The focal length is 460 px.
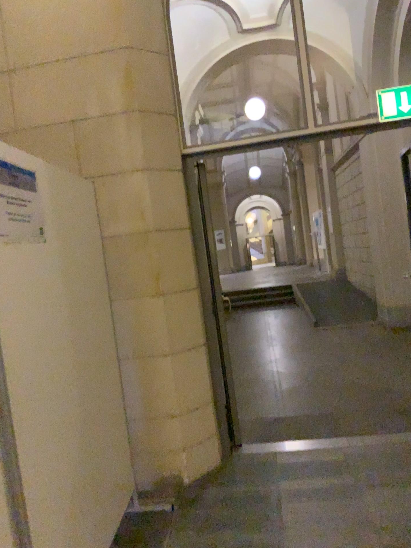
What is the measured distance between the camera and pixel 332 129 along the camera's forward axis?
10.2 ft

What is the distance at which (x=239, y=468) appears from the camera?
10.1ft

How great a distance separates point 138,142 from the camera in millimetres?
2933

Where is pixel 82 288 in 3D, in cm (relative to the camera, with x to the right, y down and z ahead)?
(-61, 7, 227)

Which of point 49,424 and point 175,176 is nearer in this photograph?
point 49,424

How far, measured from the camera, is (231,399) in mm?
4215

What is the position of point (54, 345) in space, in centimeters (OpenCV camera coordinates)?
(-60, 28, 184)

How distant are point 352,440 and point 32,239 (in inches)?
104

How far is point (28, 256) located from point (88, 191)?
973 millimetres

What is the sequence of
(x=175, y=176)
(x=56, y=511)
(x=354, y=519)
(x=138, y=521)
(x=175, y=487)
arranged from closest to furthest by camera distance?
(x=56, y=511)
(x=354, y=519)
(x=138, y=521)
(x=175, y=487)
(x=175, y=176)

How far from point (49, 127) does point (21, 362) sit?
1939 mm

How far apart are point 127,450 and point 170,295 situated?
98 centimetres

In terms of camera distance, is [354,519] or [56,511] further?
[354,519]

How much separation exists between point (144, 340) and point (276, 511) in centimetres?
124

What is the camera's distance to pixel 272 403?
13.9 ft

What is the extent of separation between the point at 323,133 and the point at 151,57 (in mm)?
1244

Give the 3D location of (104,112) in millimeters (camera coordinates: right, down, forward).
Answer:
(-652, -1039, 2942)

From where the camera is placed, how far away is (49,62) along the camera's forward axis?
296 centimetres

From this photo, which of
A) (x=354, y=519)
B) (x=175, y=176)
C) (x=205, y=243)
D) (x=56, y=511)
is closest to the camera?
(x=56, y=511)

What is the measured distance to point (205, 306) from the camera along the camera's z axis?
329 centimetres

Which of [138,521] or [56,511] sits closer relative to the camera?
[56,511]

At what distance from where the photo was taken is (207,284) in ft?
11.0

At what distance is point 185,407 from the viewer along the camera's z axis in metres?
3.04
